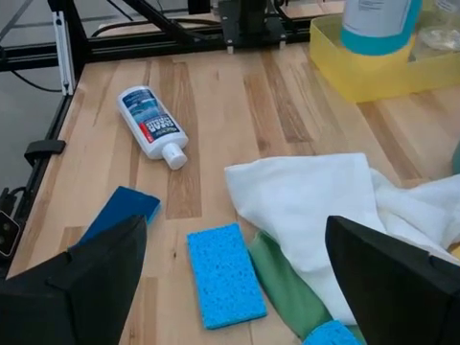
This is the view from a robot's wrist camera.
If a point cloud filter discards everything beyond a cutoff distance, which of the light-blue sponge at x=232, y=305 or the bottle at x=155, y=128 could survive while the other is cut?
The light-blue sponge
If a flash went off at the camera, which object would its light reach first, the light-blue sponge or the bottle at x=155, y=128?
The light-blue sponge
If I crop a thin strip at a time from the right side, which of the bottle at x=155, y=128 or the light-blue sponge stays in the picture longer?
The bottle
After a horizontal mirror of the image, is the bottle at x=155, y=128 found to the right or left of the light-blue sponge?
Right
